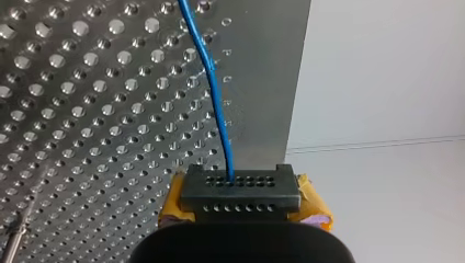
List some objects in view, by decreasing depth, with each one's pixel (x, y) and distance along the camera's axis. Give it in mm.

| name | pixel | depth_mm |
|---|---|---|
| thin metal rod | [13, 242] | 305 |
| perforated metal sheet | [101, 102] | 223 |

